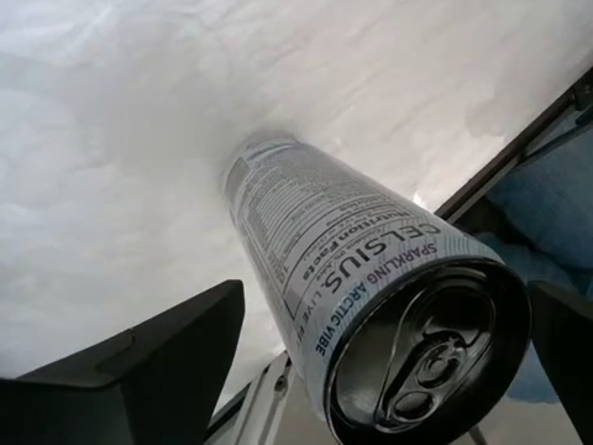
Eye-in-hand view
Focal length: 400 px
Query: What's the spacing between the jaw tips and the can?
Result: 1 inch
